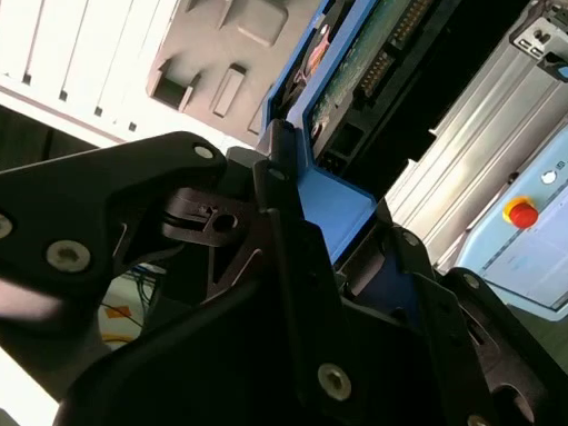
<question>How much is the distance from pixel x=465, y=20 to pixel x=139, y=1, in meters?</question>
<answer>0.407</answer>
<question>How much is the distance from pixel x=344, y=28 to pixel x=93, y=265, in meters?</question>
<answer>0.127</answer>
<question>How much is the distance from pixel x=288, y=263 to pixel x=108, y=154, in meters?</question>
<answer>0.045</answer>
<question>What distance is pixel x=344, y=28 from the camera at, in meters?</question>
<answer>0.158</answer>
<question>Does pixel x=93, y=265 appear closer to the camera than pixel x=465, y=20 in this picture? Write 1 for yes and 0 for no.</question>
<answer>1</answer>
